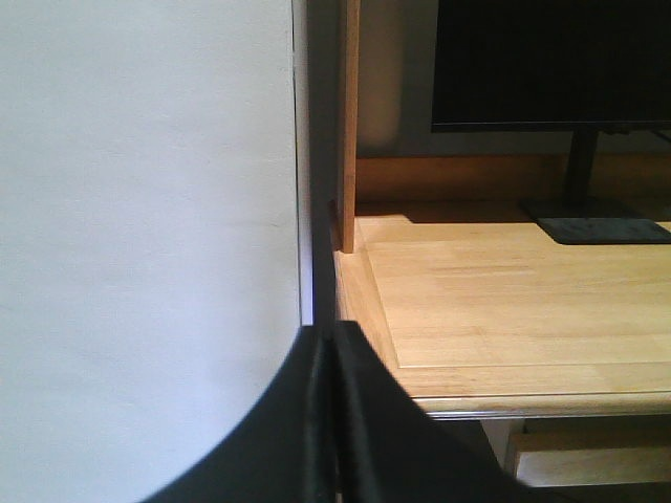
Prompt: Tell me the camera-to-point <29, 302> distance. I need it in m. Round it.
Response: 0.74

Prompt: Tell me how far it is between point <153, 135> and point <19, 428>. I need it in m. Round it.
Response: 0.52

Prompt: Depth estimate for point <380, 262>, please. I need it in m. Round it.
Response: 0.70

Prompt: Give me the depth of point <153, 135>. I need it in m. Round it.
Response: 0.65

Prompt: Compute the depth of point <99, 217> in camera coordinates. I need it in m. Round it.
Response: 0.69

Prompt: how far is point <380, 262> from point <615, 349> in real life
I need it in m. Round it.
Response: 0.29

